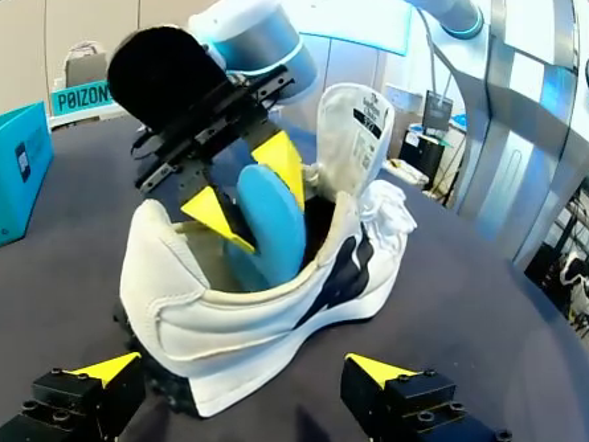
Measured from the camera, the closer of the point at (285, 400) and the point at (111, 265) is the point at (285, 400).
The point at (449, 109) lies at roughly 2310 mm from the camera.
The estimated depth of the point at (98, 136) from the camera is 556 mm.
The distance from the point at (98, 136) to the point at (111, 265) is 524 mm.
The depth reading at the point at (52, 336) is 144 mm.
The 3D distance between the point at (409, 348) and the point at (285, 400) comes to 117 mm.
